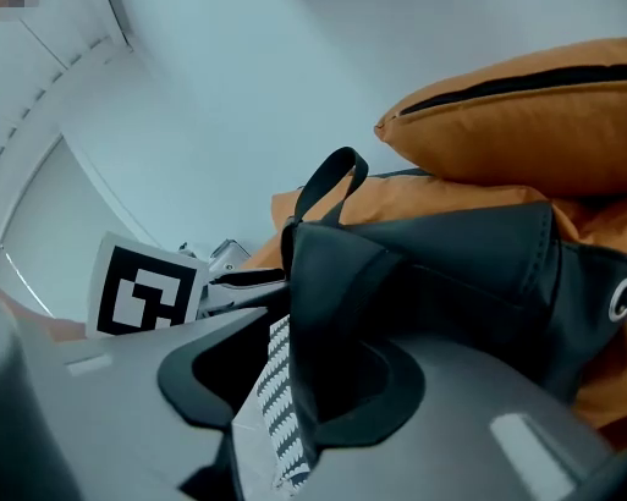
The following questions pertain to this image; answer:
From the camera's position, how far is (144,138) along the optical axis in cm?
102.0

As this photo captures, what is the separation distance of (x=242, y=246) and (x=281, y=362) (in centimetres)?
133.7

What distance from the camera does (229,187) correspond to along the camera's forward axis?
4.689 feet

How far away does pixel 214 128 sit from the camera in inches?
36.24

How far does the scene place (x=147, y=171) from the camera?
1124 millimetres

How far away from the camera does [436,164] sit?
0.15 m

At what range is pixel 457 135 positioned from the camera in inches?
4.52

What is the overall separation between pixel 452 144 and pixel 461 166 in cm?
2.4

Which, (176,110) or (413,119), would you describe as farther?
(176,110)

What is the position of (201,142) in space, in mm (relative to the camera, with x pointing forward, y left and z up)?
(1177, 911, 865)

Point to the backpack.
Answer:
(455, 265)

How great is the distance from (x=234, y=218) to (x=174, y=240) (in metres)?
0.60

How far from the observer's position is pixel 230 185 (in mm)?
1389

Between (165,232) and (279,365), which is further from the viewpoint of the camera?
(165,232)

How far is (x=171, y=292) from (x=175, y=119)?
6.111 feet

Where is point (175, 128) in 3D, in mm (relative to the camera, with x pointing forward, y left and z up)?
(1119, 1184, 1023)

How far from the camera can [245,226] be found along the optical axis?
5.369 feet

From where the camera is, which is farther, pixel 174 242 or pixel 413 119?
pixel 174 242
